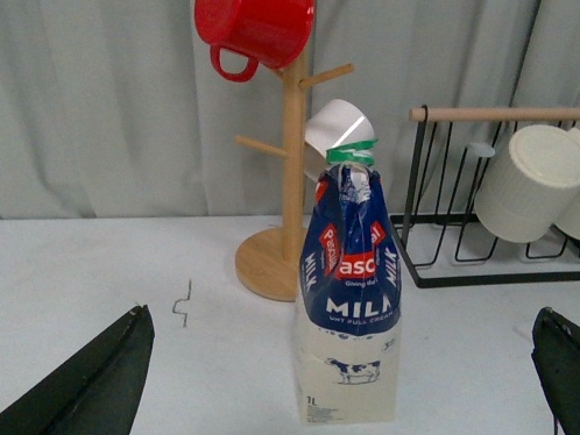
Which object lies further away from the lens, pixel [96, 137] or the milk seen at [347, 311]?
Pixel [96, 137]
Which object lies further away from the lens, pixel [266, 394] or pixel [375, 343]?
Pixel [266, 394]
Which object lies further away from the lens, pixel [309, 420] or pixel [59, 154]?
Pixel [59, 154]
